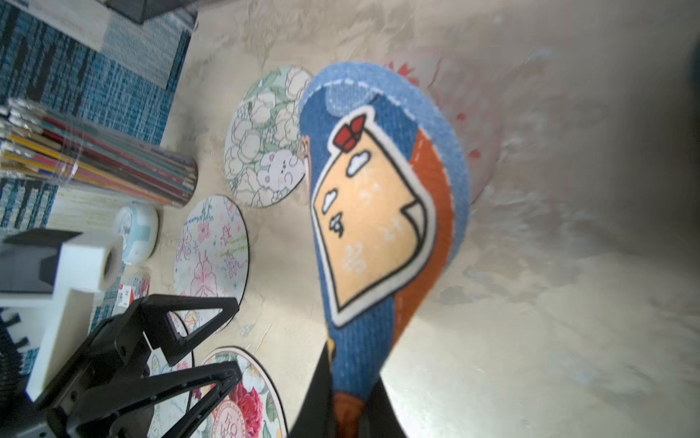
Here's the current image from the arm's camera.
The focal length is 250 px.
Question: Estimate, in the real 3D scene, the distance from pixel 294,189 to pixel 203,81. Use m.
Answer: 0.314 meters

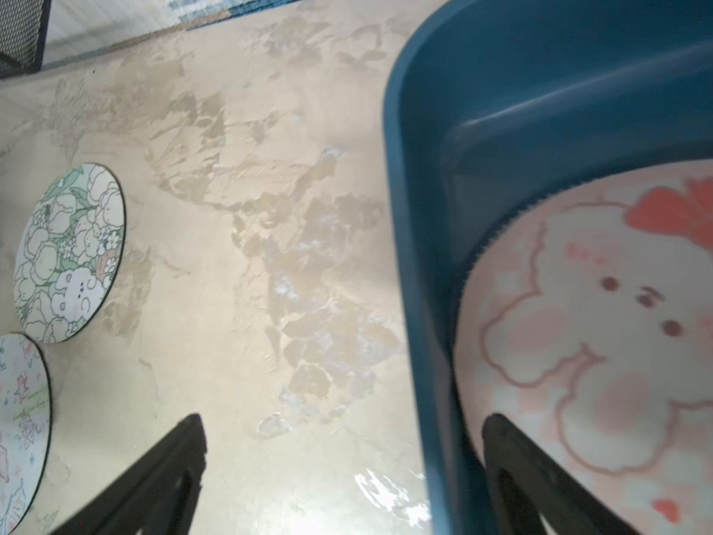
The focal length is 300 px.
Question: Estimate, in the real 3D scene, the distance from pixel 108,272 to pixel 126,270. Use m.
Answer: 0.021 meters

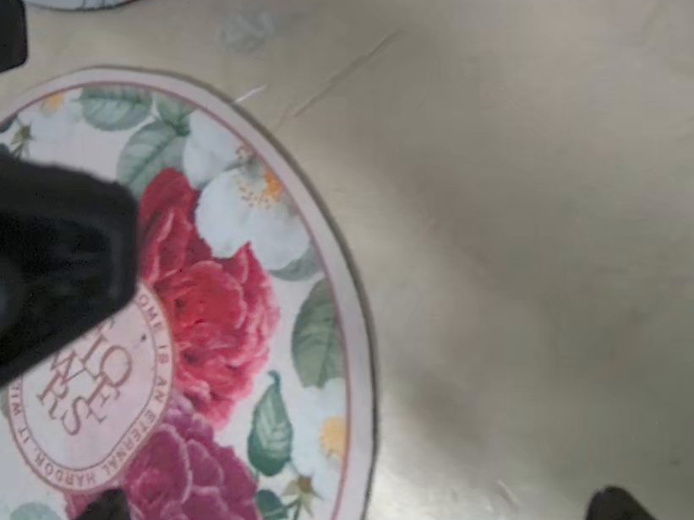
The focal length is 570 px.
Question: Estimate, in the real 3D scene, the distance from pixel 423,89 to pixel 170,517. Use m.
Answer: 0.133 meters

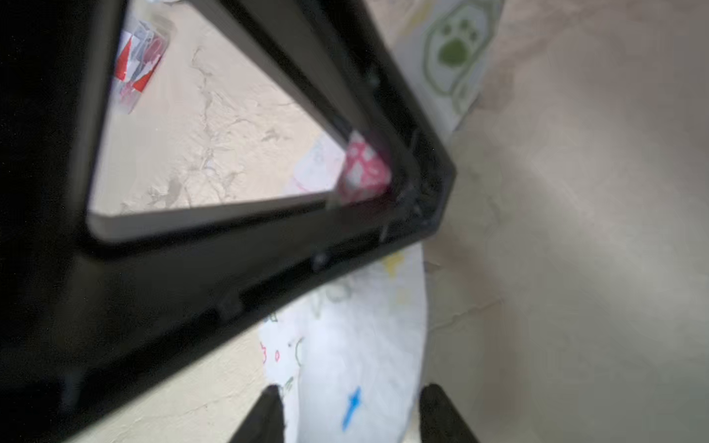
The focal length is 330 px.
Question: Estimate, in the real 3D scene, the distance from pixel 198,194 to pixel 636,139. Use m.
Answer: 0.224 meters

